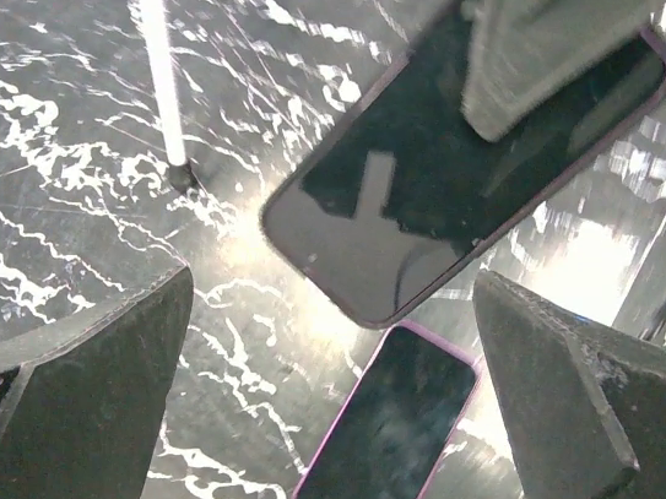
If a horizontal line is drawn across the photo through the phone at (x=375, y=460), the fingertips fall above it.
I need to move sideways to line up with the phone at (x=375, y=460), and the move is 2.7 cm to the right.
